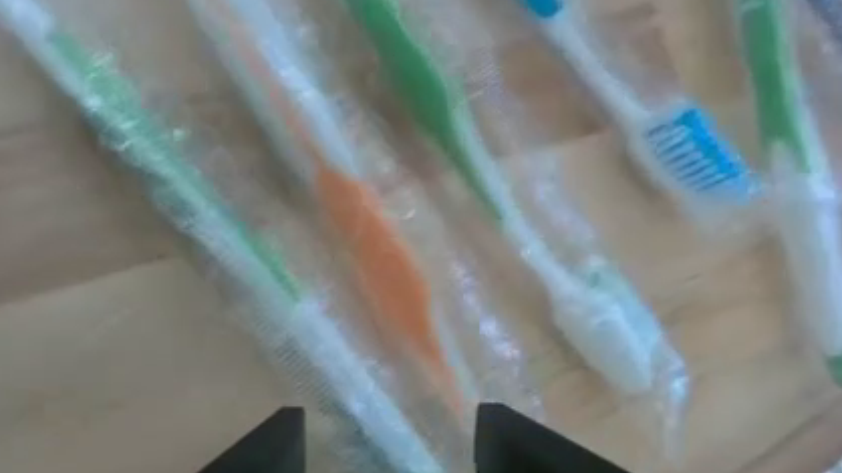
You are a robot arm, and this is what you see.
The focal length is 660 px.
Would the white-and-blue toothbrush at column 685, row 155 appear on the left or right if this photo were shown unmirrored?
Right.

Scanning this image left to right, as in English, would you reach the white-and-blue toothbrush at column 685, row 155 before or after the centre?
After.

